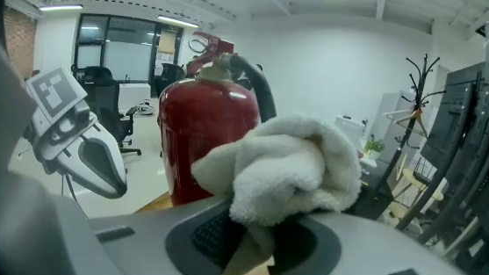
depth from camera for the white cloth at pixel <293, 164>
The white cloth at pixel <293, 164> sits about 2.7 in away.
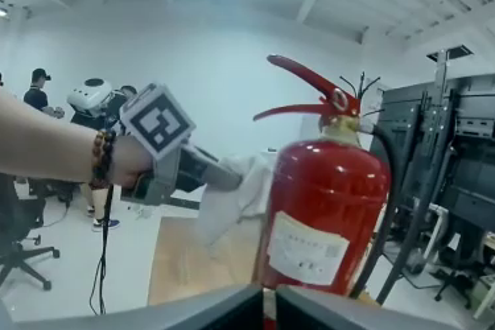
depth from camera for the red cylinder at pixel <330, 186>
The red cylinder at pixel <330, 186> sits about 6.4 in away.
